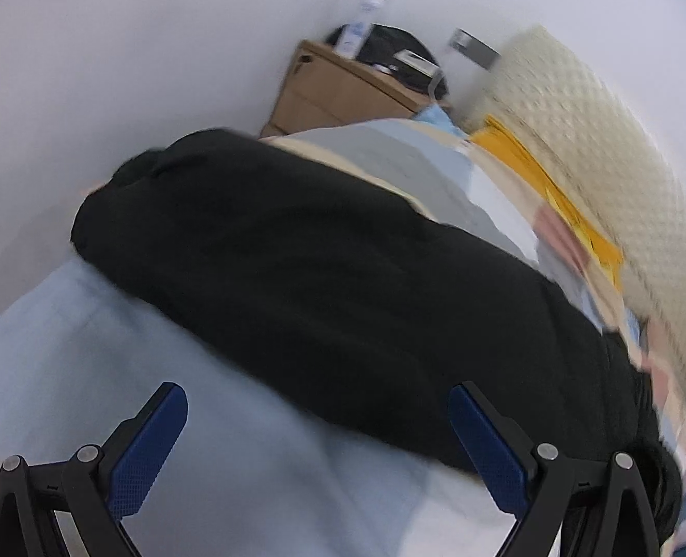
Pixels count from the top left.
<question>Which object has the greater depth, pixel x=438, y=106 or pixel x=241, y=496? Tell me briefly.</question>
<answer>I'd go with pixel x=438, y=106.</answer>
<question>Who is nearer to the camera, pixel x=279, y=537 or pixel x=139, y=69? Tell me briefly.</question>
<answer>The nearer one is pixel x=279, y=537.</answer>
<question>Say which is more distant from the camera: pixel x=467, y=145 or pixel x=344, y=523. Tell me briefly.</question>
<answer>It's pixel x=467, y=145.</answer>
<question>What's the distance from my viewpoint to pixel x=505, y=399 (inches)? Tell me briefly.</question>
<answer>It's roughly 6.2 inches from the lens.</answer>
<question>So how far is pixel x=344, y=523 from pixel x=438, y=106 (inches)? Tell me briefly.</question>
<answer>Roughly 36.8 inches in a straight line.</answer>
